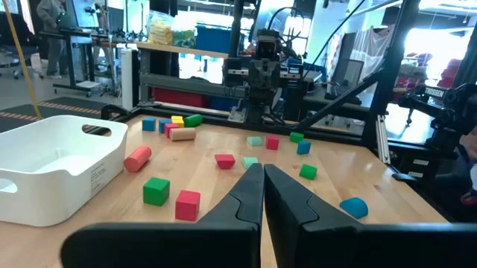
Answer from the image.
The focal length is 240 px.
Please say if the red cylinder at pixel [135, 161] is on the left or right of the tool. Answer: left
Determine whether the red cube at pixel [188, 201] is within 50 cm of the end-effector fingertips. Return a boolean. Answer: true
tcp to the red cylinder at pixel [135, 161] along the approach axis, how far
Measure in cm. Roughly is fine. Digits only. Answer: 30
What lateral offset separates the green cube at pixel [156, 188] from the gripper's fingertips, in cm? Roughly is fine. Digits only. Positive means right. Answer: -13
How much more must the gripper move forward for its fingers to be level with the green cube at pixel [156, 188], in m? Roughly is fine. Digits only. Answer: 0.21
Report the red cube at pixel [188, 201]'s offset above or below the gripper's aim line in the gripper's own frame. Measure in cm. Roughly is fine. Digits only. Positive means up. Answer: -15
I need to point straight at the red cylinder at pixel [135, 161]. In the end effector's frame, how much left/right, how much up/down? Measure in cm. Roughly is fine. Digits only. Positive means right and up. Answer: (-20, -14)
